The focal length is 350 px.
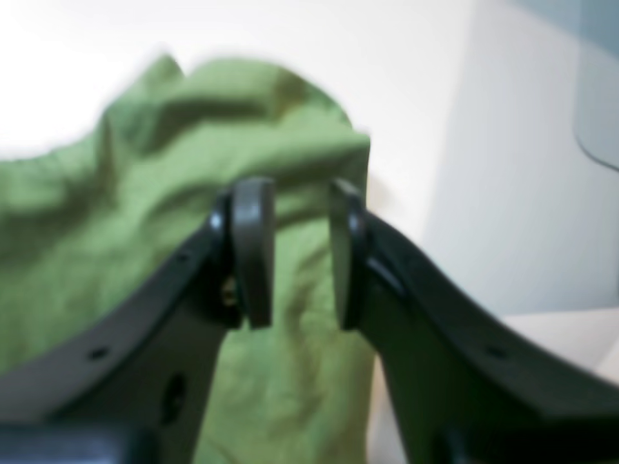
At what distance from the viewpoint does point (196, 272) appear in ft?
0.263

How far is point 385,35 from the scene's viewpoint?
269mm

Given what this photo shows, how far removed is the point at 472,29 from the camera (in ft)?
0.951

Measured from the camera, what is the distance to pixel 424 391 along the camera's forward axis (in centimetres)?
7.0

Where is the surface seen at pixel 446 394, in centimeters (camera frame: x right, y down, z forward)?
(2.4, 2.8, 6.2)

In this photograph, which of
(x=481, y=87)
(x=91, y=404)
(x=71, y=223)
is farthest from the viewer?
(x=481, y=87)

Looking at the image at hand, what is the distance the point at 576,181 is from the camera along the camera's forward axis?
0.287 metres

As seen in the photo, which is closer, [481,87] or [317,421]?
[317,421]

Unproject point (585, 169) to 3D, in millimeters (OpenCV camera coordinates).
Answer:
(223, -51, 291)

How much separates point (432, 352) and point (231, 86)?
0.188m

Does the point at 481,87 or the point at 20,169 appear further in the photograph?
the point at 481,87

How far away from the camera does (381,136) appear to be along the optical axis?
0.252 meters

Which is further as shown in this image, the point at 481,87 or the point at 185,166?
the point at 481,87

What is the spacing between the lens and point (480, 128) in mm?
274

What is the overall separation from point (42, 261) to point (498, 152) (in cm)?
30.9

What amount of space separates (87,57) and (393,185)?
0.214m

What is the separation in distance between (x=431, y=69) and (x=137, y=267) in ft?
0.821

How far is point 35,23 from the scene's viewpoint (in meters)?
0.214

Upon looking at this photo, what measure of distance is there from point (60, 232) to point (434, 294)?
0.642ft

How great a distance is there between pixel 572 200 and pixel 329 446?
258 millimetres

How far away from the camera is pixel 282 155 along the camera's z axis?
0.208 m

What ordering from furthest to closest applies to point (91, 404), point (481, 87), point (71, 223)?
point (481, 87)
point (71, 223)
point (91, 404)

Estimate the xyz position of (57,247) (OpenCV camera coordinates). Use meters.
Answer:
(-0.134, 0.008, 0.184)
